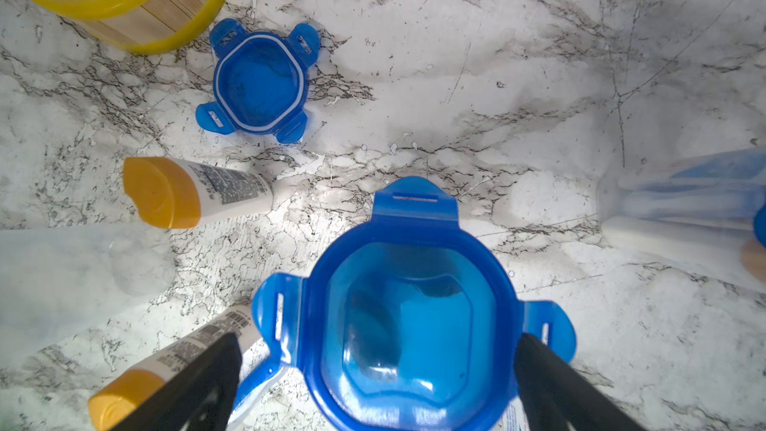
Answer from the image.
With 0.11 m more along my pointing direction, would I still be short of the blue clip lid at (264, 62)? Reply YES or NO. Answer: YES
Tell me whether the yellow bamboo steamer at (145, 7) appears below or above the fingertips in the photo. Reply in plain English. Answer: In the photo, the yellow bamboo steamer at (145, 7) is above the fingertips.
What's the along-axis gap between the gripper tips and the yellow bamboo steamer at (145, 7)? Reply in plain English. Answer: Projected onto the approach axis, the distance from the fingertips to the yellow bamboo steamer at (145, 7) comes to 0.197 m.
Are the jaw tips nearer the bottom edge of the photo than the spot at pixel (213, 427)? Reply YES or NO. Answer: NO.
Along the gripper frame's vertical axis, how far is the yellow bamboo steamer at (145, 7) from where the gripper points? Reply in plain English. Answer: In the gripper frame, the vertical correction needed to align with the yellow bamboo steamer at (145, 7) is 0.109 m up.
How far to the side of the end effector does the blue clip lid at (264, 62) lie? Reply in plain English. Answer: Laterally, the blue clip lid at (264, 62) lies away from the gripper tips by 0.110 m to the left.
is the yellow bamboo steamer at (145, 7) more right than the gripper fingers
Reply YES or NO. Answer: NO
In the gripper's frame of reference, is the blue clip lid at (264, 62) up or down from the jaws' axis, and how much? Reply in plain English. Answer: The up/down offset of the blue clip lid at (264, 62) from the tool axis, in the tool frame, is 0.070 m up.
